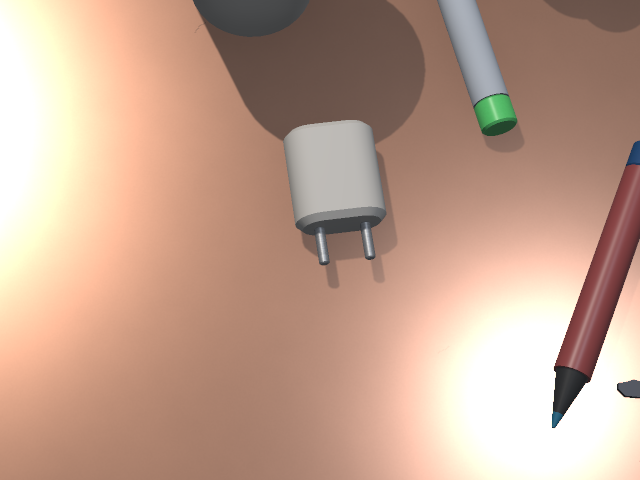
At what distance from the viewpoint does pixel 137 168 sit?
646 mm

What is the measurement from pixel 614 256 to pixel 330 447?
0.140 metres

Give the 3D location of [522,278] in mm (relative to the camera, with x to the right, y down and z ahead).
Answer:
(84, 16, 636)

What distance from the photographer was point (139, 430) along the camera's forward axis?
23.90 inches

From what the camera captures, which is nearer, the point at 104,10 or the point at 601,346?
the point at 601,346

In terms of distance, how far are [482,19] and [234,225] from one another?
142 mm

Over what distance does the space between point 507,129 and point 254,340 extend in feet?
0.467

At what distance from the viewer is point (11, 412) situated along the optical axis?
0.607m

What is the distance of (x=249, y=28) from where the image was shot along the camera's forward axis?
66.0 centimetres

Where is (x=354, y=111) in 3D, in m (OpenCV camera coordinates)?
(0.015, -0.056, 0.660)

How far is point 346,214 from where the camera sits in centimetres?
62.0

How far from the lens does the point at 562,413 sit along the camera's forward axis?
60.7 centimetres

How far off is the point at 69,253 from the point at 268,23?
0.131m

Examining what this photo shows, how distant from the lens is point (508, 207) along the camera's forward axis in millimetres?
647

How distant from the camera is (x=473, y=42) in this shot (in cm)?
65.6

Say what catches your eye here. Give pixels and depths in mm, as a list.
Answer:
- charger [335, 182]: 623 mm
